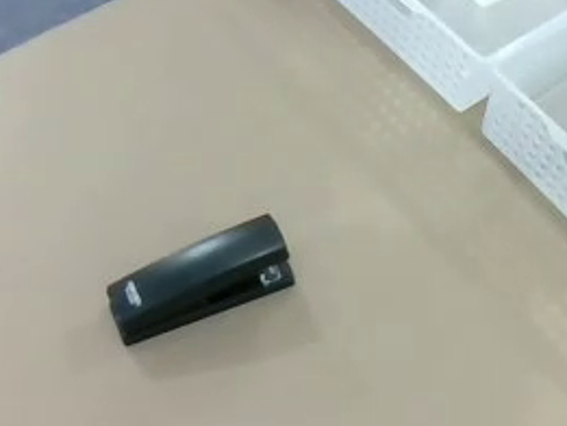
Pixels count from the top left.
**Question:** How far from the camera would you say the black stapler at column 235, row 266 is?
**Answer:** 47.9 cm

